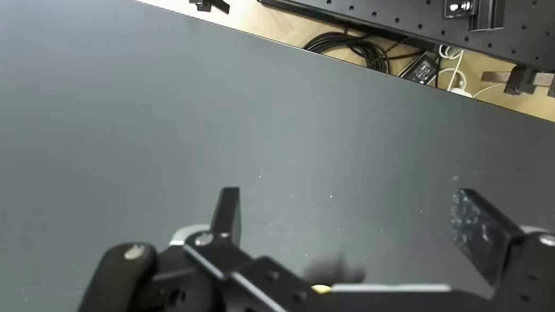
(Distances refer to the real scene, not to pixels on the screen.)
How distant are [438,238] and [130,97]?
0.552 meters

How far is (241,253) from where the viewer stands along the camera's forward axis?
108 mm

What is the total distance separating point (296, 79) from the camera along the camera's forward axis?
1.981ft

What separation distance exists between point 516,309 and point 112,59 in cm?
66.3

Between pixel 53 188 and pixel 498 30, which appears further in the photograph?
pixel 53 188

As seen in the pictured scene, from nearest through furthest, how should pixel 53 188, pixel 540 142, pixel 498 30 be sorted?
1. pixel 498 30
2. pixel 540 142
3. pixel 53 188

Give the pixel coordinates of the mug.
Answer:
(320, 289)

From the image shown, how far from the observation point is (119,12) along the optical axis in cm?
61.4

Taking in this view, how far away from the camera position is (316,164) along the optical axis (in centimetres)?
63.2

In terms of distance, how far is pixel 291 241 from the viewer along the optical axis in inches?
26.43

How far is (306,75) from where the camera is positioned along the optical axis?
60.1 centimetres

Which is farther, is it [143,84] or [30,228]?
[30,228]

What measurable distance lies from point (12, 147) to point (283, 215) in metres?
0.497

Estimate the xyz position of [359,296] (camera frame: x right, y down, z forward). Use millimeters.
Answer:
(20, 35, 97)

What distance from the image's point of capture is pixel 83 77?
64.6 centimetres

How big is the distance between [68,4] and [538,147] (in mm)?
754

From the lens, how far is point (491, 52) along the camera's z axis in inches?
21.16

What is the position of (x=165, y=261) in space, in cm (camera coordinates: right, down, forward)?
(-3.3, 3.1, 11.3)
